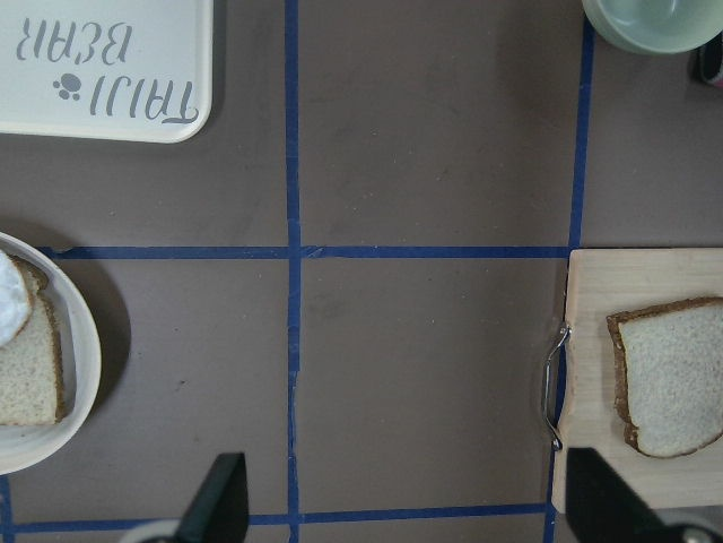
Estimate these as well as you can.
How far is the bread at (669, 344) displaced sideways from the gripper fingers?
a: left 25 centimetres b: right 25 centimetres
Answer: b
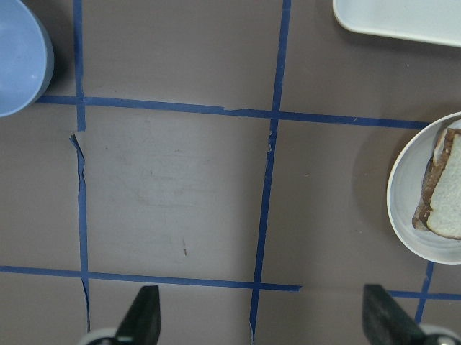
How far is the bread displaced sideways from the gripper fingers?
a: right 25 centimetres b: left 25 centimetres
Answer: a
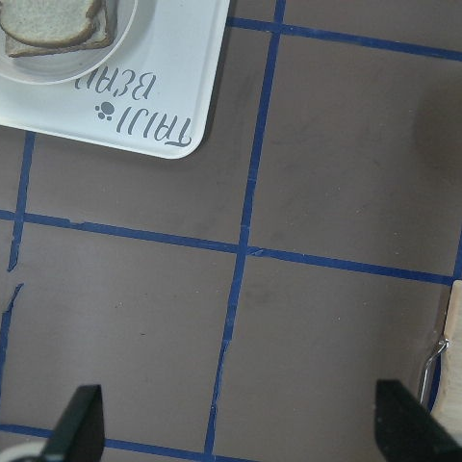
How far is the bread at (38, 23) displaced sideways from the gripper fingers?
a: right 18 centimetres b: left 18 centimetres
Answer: b
